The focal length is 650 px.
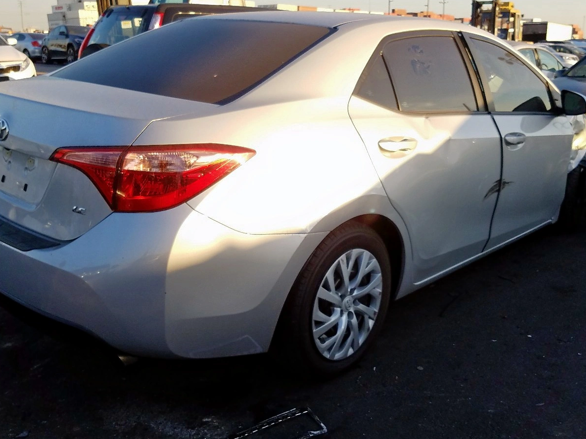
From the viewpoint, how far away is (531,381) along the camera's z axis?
3026mm

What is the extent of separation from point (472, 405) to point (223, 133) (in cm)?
161

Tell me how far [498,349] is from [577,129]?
7.50 feet

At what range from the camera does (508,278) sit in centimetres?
429

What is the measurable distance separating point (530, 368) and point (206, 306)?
5.65 ft

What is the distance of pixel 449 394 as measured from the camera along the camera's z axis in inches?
115

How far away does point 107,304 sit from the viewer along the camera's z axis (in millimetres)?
2260

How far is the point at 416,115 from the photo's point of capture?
3.13 m

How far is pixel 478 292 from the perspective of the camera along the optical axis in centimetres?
405

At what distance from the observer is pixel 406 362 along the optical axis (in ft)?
10.5

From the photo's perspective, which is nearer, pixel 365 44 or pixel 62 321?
pixel 62 321

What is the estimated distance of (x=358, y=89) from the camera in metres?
2.89

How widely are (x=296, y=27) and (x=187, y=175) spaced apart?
127 centimetres

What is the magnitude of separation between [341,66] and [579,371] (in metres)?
1.86

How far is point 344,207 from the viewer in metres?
2.66

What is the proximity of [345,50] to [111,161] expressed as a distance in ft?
4.07

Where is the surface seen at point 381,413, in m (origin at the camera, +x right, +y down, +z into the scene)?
(0.38, 0.83, 2.75)

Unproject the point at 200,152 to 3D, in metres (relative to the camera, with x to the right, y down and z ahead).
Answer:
(-0.32, -0.23, 2.27)

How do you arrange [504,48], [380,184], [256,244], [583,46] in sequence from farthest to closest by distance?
[583,46] → [504,48] → [380,184] → [256,244]

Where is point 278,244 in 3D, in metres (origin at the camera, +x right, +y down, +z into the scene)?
(-0.05, 0.10, 2.43)

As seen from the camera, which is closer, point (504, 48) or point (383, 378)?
point (383, 378)

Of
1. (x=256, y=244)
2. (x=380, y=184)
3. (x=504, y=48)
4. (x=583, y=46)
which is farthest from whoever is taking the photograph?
(x=583, y=46)

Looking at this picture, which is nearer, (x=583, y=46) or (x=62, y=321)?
(x=62, y=321)
